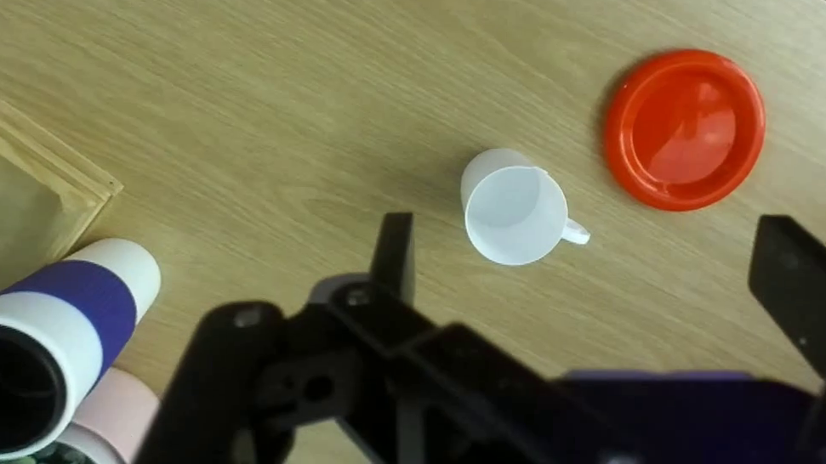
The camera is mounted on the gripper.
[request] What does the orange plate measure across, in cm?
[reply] 13.4
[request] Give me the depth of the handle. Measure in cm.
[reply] 45.4
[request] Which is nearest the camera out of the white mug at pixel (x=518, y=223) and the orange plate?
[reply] white mug
